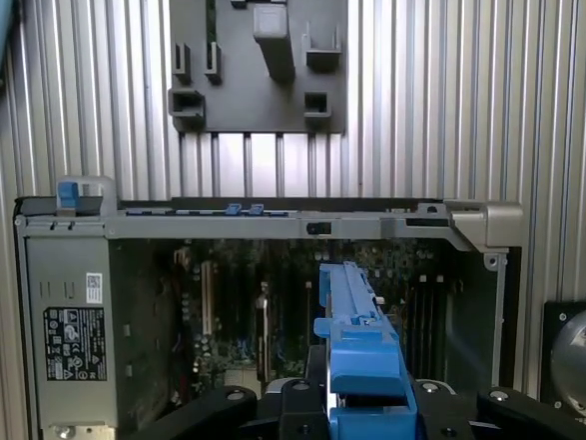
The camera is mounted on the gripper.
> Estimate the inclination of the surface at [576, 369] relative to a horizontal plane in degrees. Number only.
80
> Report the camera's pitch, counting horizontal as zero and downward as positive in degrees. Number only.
88
